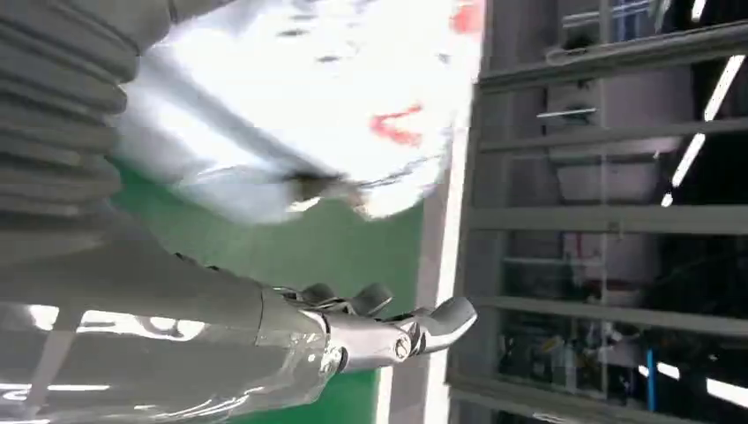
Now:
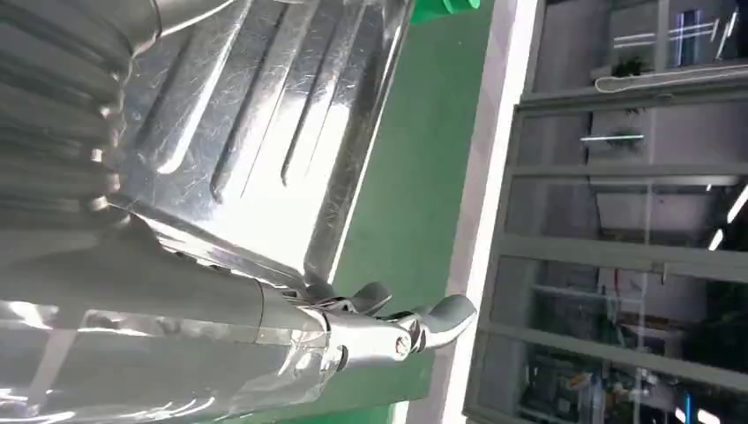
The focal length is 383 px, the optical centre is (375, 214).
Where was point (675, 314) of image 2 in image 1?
[633, 274]
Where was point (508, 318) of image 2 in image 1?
[482, 289]
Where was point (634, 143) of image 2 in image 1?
[587, 116]
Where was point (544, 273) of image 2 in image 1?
[513, 245]
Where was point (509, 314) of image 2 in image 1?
[482, 285]
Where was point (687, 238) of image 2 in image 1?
[640, 201]
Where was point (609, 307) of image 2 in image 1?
[574, 272]
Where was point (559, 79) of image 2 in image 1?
[514, 56]
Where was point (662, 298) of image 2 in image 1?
[621, 259]
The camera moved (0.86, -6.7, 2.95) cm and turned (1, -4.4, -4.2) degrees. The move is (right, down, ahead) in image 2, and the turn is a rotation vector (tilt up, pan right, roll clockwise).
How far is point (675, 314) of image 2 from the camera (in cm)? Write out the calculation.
Same point in image 1: (633, 274)
Lens distortion: small
With the camera's turn undone = (633, 274) rotated by (-1, 4.4, 4.2) degrees = (673, 306)
Shift in y = 306 − 314 = -8 px, too small to triangulate
Estimated depth ≈ 221.4 cm
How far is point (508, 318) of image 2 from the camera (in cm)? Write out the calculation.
Same point in image 1: (482, 289)
Lens distortion: small
With the camera's turn undone = (482, 289) rotated by (-1, 4.4, 4.2) degrees = (509, 307)
Shift in y = 307 − 318 = -11 px
Pixels from centre = 307 − 214 = 93 px
Depth = (focal length × move down − pixels from centre × move ahead) ÷ shift = (383 × (-6.7) − 93 × 2.95) ÷ (-11) = (-2566.1 − 274.35) ÷ (-11) = -2840.45 ÷ (-11) = 258.2 cm
